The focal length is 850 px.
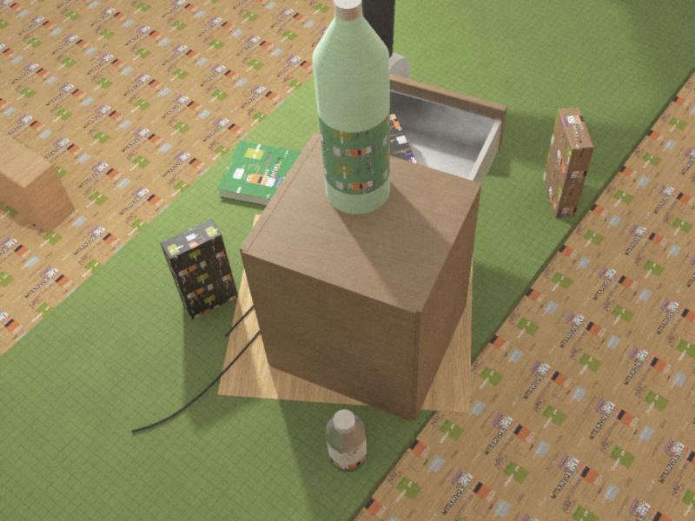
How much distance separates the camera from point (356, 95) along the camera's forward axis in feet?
3.136

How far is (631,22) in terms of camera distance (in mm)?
1801

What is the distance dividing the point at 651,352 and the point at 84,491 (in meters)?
1.644

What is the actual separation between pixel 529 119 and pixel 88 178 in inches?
66.16

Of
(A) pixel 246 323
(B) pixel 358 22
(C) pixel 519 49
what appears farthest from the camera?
(C) pixel 519 49

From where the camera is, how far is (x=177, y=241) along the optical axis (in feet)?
4.231

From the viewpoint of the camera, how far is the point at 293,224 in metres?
1.125

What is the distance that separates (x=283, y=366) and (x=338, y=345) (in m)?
0.173

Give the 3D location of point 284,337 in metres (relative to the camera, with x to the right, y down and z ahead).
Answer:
(-0.093, 0.113, 1.247)

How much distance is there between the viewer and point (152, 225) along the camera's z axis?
153.5 cm

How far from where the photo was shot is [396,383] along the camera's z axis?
1.207 metres

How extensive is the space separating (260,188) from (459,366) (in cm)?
49.5

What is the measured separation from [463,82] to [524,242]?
41.7cm

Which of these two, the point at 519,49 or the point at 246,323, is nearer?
the point at 246,323

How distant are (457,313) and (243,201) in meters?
0.469

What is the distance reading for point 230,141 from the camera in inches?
113.31

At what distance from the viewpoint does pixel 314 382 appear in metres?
1.328

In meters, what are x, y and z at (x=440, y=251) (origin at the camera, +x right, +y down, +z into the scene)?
(0.119, -0.012, 1.087)

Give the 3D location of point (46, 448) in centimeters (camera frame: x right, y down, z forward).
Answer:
(-45.9, 28.7, 128.9)

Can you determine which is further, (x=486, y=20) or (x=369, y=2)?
(x=486, y=20)

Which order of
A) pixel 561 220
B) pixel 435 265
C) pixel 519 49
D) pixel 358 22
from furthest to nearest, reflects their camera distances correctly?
pixel 519 49, pixel 561 220, pixel 435 265, pixel 358 22

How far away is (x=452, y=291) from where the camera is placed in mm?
1214

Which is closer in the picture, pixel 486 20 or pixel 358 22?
pixel 358 22
